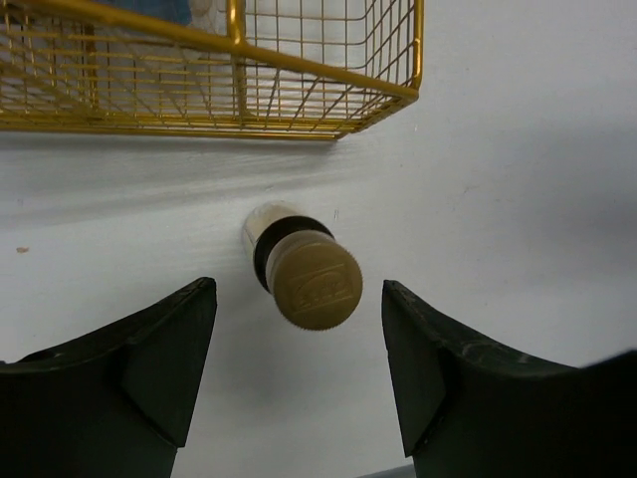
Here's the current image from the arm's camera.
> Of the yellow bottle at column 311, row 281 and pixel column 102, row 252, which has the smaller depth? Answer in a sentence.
It's the yellow bottle at column 311, row 281.
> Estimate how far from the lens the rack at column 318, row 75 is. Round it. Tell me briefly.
5 in.
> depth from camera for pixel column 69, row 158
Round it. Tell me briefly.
Depth: 9 in.
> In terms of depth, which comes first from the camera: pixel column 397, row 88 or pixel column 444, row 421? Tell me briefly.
Looks like pixel column 444, row 421.
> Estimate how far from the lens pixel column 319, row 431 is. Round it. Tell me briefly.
Estimated at 11 in.
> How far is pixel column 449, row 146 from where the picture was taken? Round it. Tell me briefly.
Maybe 11 in.
